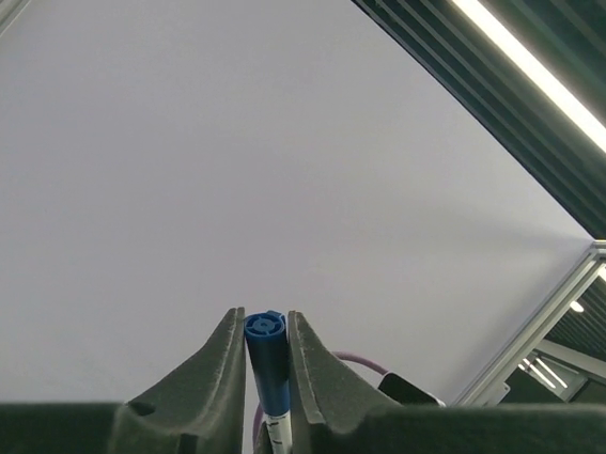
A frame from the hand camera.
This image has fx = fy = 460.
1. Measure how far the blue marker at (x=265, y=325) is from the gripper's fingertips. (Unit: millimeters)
~15 millimeters
